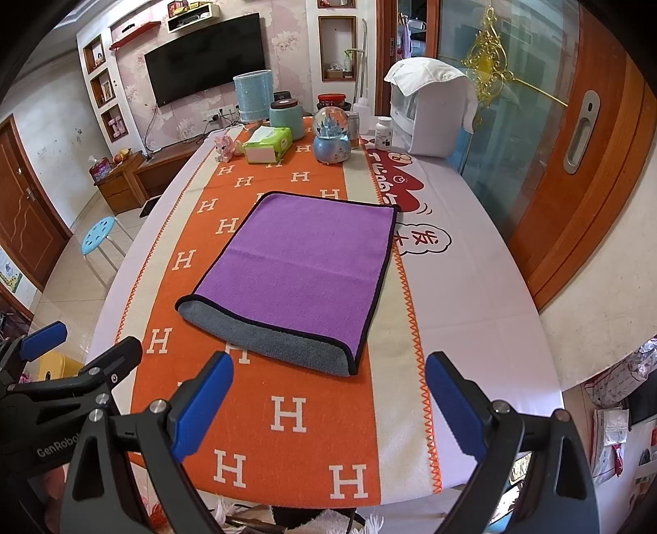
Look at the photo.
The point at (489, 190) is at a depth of 60.0 cm.
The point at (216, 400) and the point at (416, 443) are 26.4 cm apart.
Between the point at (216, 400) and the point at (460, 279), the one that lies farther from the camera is the point at (460, 279).
